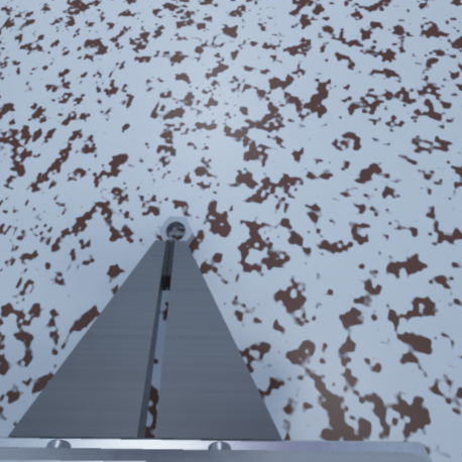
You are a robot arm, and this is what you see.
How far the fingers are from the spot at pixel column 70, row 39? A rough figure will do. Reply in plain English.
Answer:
Around 19 cm, I'd say.
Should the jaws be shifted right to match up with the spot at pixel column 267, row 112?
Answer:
Yep
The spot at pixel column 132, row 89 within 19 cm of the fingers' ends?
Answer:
Yep
